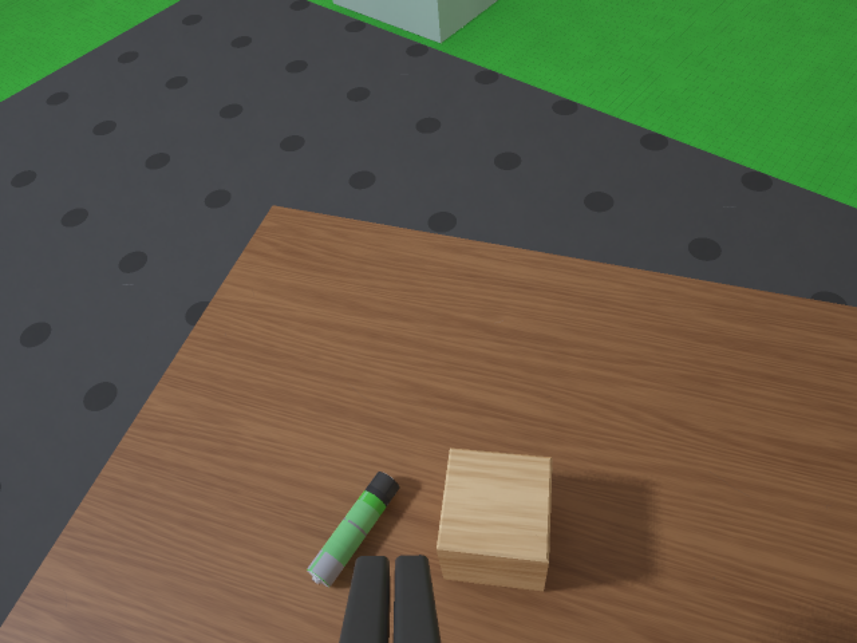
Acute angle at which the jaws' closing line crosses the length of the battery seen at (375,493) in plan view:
55 degrees
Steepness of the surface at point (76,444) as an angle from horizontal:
0 degrees
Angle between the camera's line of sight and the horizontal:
53 degrees
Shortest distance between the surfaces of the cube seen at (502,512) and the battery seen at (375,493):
0.8 inches
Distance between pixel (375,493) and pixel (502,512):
2.2 inches
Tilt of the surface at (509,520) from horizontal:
0 degrees
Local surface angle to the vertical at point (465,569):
0 degrees
